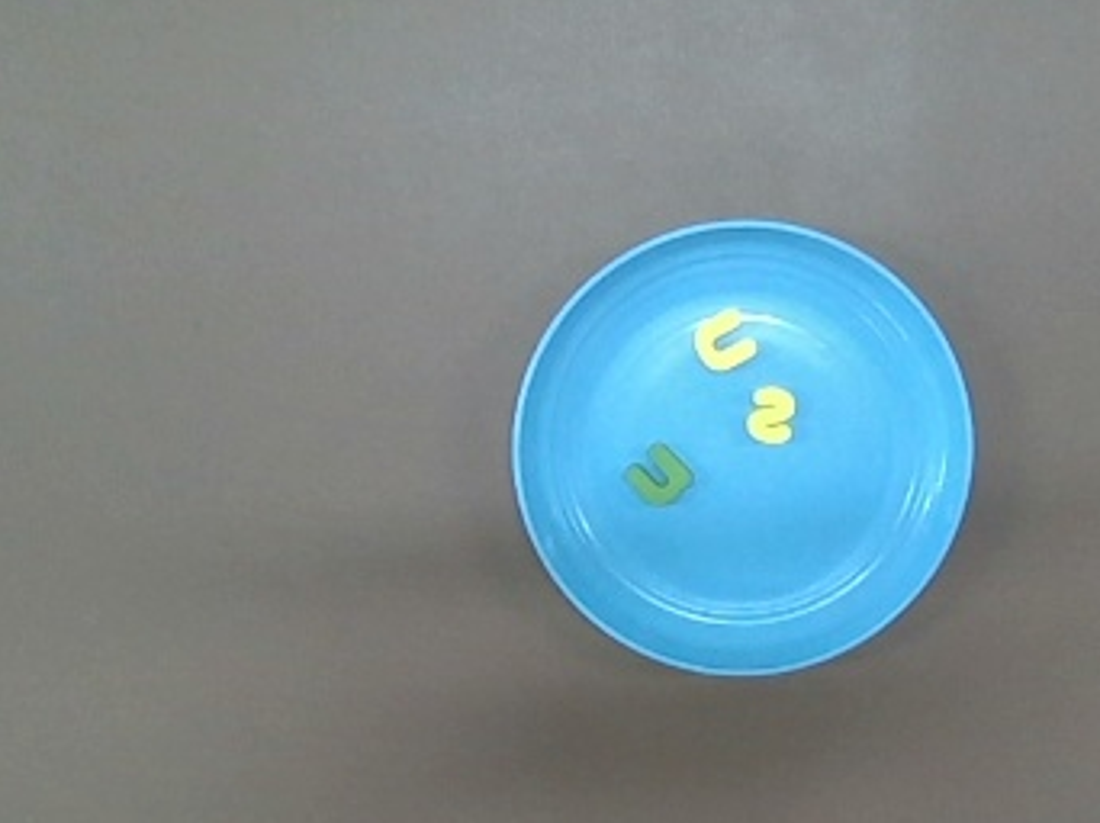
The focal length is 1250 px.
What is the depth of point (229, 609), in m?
0.57
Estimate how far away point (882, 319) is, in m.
0.53
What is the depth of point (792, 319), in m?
0.54
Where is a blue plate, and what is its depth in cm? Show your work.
Position in the image: (741, 409)
Opposite edges: (581, 610), (904, 287)
Apparent size = √((904 − 581)² + (610 − 287)²) = 457 px
True size ≈ 19.6 cm
Depth = focal length × true size ÷ apparent size = 1250 × 19.6 ÷ 457 = 53.6 cm
